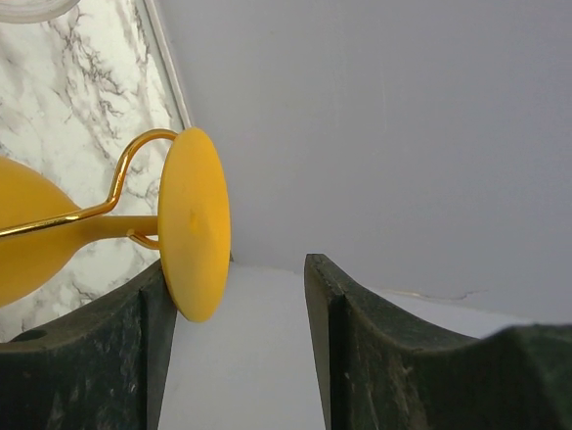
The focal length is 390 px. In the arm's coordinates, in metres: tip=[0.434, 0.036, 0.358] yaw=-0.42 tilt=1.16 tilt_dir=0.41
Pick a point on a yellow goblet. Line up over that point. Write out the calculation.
Yellow goblet: pixel (22, 229)
Going straight down, the gripper lands at: (215, 255)
Gap right in the picture ~ -0.058 m
Gap up in the picture ~ 0.017 m
Picture right, in the arm's axes = (cos(yaw), sin(yaw)) = (cos(-0.42), sin(-0.42)) = (0.913, -0.408)
Picture up, in the arm's axes = (-sin(yaw), cos(yaw)) = (0.408, 0.913)
Move = gap right * picture right + gap up * picture up = -0.058 * (0.913, -0.408) + 0.017 * (0.408, 0.913) = (-0.046, 0.039) m
Target = tip + move = (0.434, 0.036) + (-0.046, 0.039) = (0.388, 0.075) m
Distance to move = sqrt((-0.046)**2 + 0.039**2) = 0.060 m
Lined up to begin with (within 0.02 m)? 0.060 >= 0.02, so no
